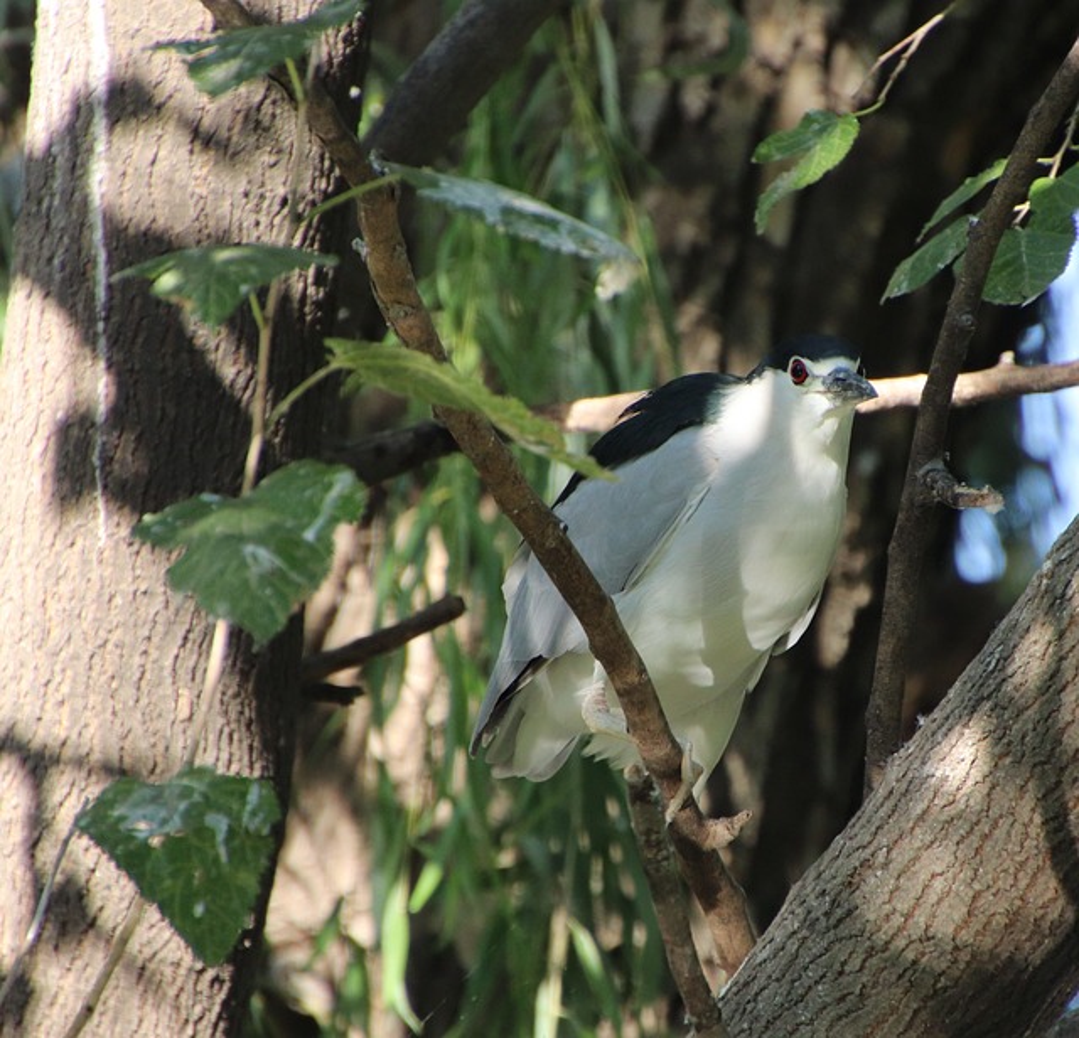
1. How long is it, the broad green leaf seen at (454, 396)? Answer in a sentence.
Taking its longest dimension, the broad green leaf seen at (454, 396) measures about 0.6 feet.
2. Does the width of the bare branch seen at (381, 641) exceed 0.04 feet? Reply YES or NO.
YES
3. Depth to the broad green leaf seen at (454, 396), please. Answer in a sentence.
The camera is separated from the broad green leaf seen at (454, 396) by 4.0 feet.
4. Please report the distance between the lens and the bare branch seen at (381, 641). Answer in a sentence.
Along the camera's viewing axis, the bare branch seen at (381, 641) is 6.9 feet out.
